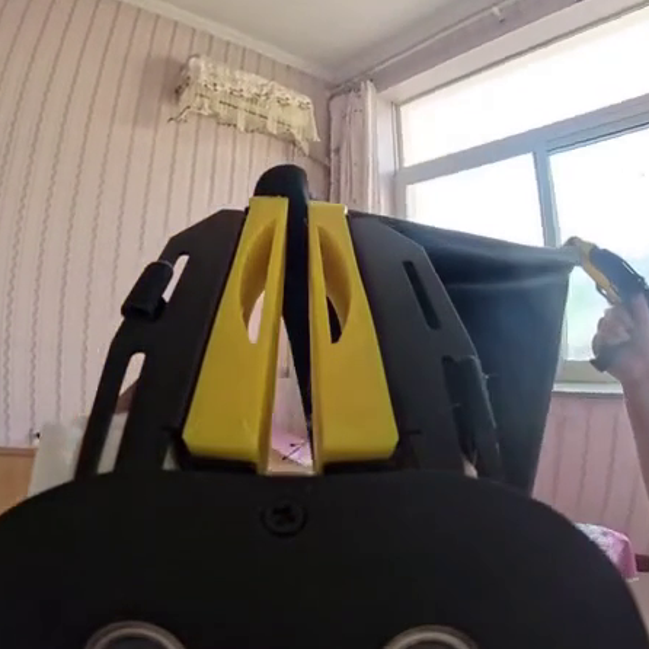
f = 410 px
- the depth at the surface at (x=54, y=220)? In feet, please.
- 6 feet.
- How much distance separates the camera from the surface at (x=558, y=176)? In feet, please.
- 7 feet.
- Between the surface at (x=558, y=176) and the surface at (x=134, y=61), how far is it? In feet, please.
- 9 feet.
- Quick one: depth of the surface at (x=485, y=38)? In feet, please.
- 7 feet.
